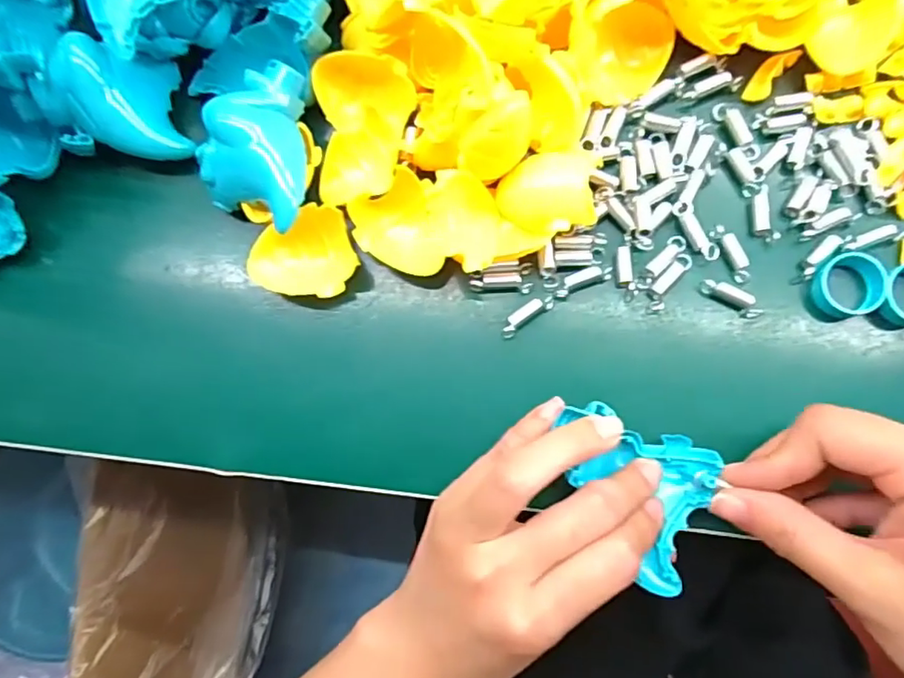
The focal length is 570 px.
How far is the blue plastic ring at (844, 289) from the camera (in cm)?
23.9
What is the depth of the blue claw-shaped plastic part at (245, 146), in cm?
24.5
